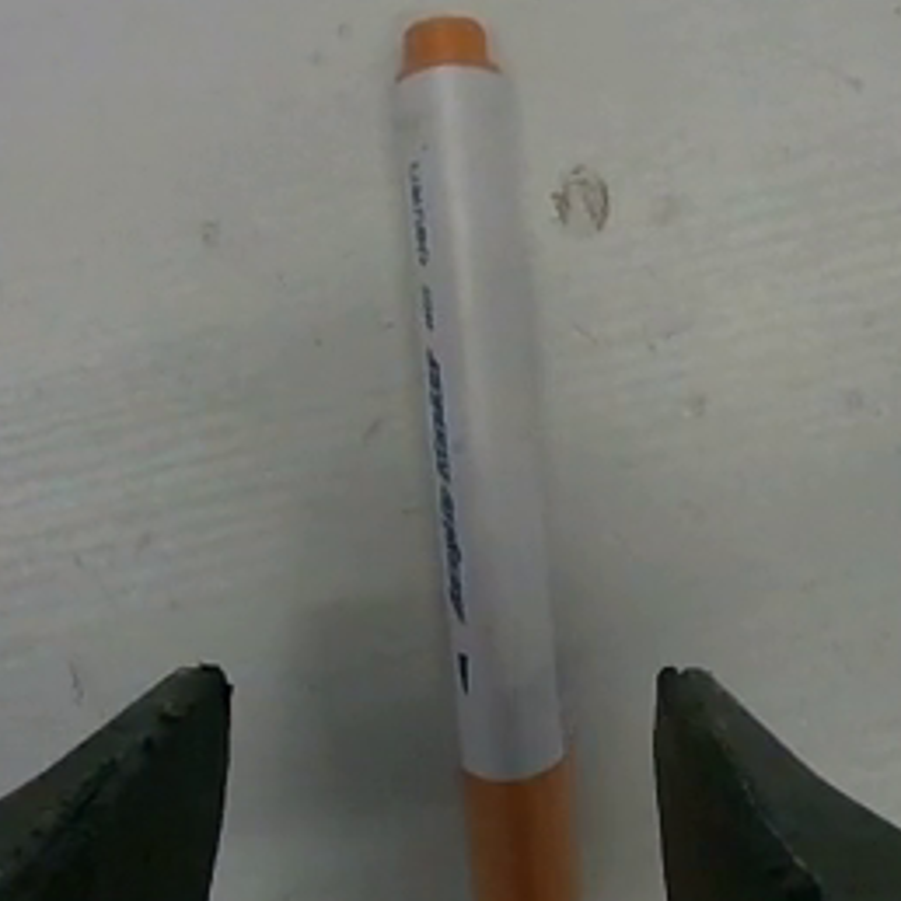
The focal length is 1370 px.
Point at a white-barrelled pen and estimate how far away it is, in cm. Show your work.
Pixel: (473, 455)
Opposite edges: (439, 522), (547, 511)
Size in pixels = √((547 - 439)² + (522 - 511)²) = 109 px
True size ≈ 1.4 cm
Distance from the camera = focal length · true size / size in pixels = 1370 · 1.4 / 109 = 17.6 cm
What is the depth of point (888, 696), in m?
0.176
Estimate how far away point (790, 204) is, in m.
0.173
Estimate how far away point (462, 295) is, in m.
0.172
